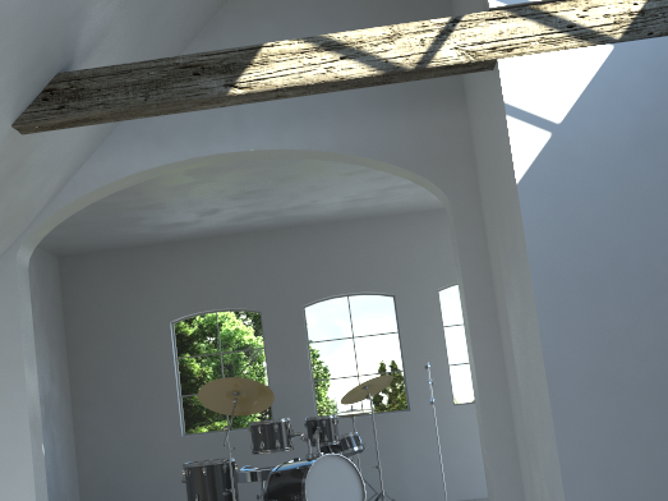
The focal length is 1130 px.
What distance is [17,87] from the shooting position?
517 centimetres

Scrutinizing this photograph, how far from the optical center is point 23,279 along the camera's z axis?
671 centimetres

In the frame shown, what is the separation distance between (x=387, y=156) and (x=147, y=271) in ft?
18.6

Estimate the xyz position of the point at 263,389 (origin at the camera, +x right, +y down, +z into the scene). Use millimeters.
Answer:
(-564, 1108, 9048)

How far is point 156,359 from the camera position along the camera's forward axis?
11.6 meters

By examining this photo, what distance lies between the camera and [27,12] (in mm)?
4742

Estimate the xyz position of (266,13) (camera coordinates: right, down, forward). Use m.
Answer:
(-0.41, -1.42, 6.76)

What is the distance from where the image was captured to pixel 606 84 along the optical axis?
5.37 meters

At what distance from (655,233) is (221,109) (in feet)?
8.71

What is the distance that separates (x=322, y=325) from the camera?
464 inches

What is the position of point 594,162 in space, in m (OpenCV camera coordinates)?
(1.19, -0.40, 5.32)

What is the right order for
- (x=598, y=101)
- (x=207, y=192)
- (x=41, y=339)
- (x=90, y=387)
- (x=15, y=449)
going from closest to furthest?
(x=598, y=101), (x=15, y=449), (x=207, y=192), (x=41, y=339), (x=90, y=387)

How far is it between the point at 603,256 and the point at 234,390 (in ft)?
14.7

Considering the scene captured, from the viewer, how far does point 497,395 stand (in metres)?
6.45

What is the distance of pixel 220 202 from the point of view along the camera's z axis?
9.94 m

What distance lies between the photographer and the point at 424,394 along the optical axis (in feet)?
38.0

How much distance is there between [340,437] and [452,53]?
5.00m

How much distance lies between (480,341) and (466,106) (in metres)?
1.36

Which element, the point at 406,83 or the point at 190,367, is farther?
the point at 190,367

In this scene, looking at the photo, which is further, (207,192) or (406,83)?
(207,192)

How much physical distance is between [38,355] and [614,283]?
22.2 ft

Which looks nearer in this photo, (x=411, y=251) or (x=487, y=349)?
(x=487, y=349)

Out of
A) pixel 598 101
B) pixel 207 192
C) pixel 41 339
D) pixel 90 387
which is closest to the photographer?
pixel 598 101
